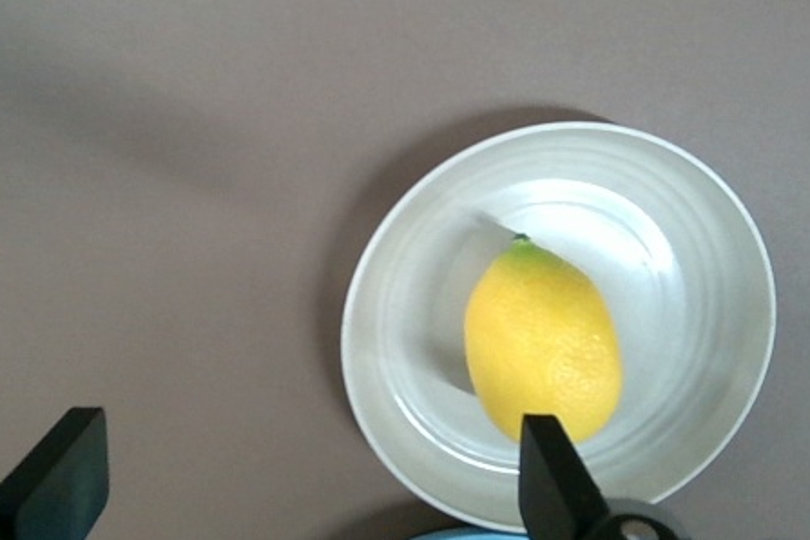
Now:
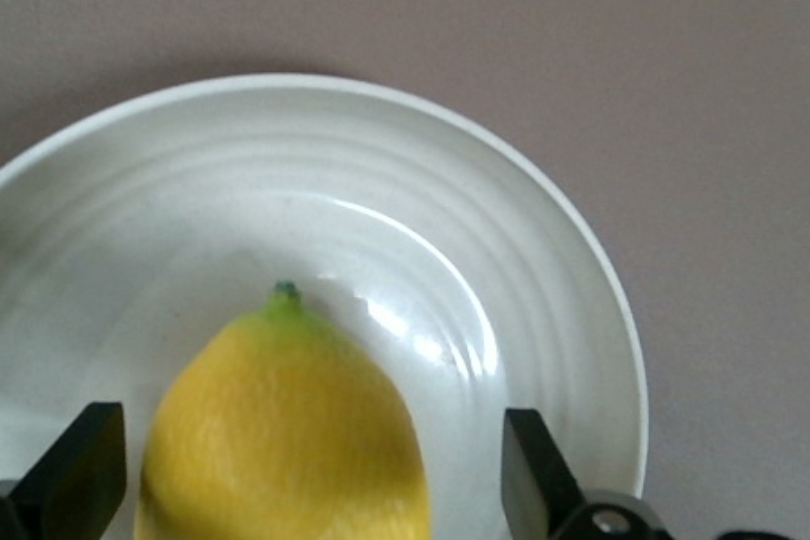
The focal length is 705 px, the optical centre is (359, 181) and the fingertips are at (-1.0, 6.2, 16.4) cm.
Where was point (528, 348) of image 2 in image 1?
[693, 251]
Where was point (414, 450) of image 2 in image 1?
[603, 311]
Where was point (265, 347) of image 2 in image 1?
[515, 269]
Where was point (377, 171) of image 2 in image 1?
[587, 160]
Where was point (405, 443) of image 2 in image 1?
[596, 308]
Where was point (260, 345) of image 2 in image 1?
[512, 268]
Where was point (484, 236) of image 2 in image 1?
[657, 188]
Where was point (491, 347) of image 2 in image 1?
[669, 252]
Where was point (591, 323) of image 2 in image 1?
[732, 234]
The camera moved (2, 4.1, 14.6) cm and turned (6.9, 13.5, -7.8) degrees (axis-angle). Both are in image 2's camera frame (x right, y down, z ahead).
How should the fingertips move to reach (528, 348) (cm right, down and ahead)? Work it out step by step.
In image 1: (693, 251)
Lens distortion: small, but there's too little parallax to triangulate reliably
Estimated depth ~ 19.9 cm
Right of the camera = (x - centre x) * depth / focal length = (528 - 359) * 19.9 / 705 = 4.8 cm
Down from the camera = (y - centre y) * depth / focal length = (348 - 181) * 19.9 / 705 = 4.7 cm
Offset = (right, down, depth) - fingertips = (4.8, 4.7, 19.9) - (-1.0, 6.2, 16.4) = (5.8, -1.5, 3.5) cm
Is that point where the fingertips would close? no
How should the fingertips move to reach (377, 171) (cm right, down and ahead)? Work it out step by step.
In image 1: (587, 160)
Lens distortion: small
With the camera's turn undone = (587, 160) rotated by (-6.9, -13.5, 7.8) degrees = (410, 263)
Parallax in y = 263 - 171 = 92 px
Pixels from centre = 263 - 181 = 82 px
Depth = (focal length * move down - pixels from centre * move ahead) / parallax = (705 * 4.1 - 82 * 14.6) / 92 = (2890.5 - 1197.2) / 92 = 1693.3 / 92 = 18.4 cm
Right of the camera = (x - centre x) * depth / focal length = (377 - 359) * 18.4 / 705 = 0.5 cm
Down from the camera = (y - centre y) * depth / focal length = (171 - 181) * 18.4 / 705 = -0.3 cm
Offset = (right, down, depth) - fingertips = (0.5, -0.3, 18.4) - (-1.0, 6.2, 16.4) = (1.5, -6.5, 2.0) cm
Is that point where the fingertips would close? no
